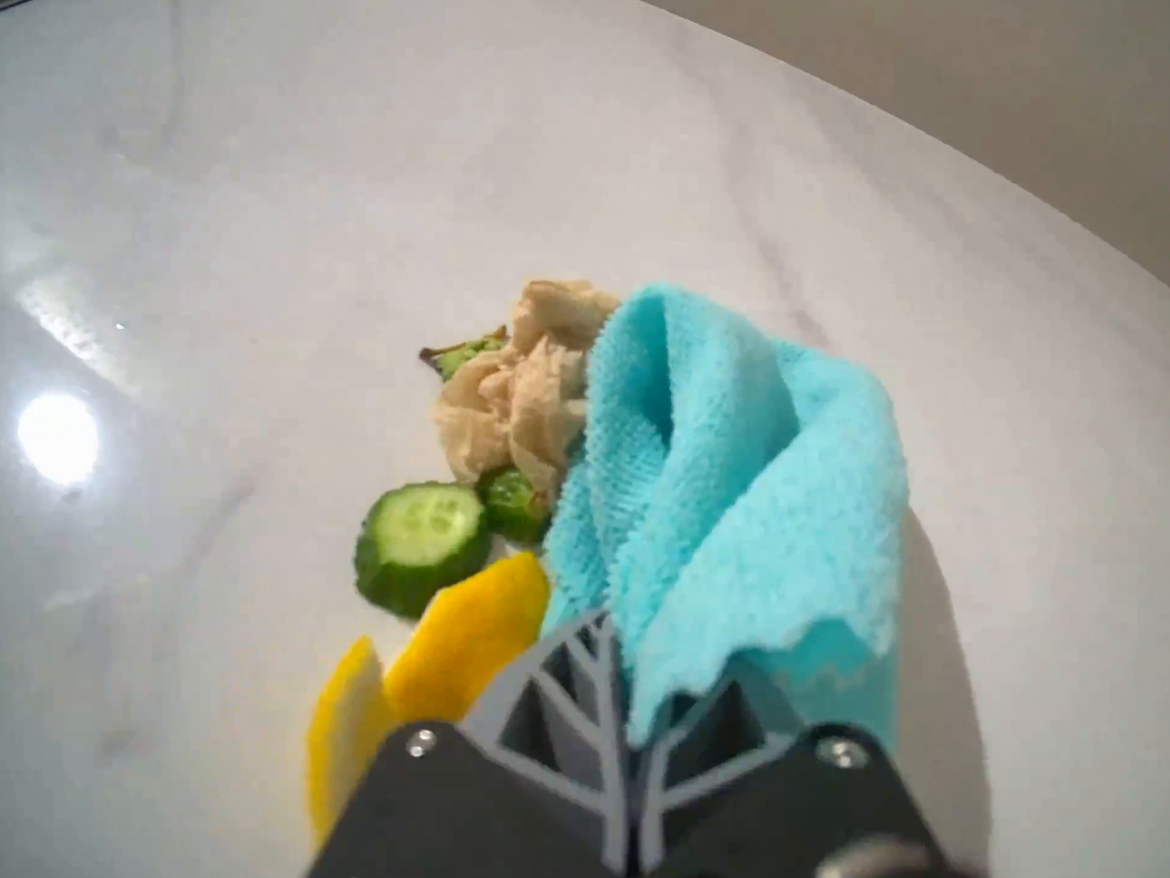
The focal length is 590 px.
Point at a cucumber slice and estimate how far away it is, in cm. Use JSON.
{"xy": [421, 536], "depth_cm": 11.4}
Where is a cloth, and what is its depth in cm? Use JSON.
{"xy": [721, 485], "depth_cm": 10.3}
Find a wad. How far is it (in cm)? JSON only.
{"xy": [519, 393], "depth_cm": 12.8}
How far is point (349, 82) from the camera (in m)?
0.265
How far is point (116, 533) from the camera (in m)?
0.101
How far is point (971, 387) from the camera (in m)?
0.240
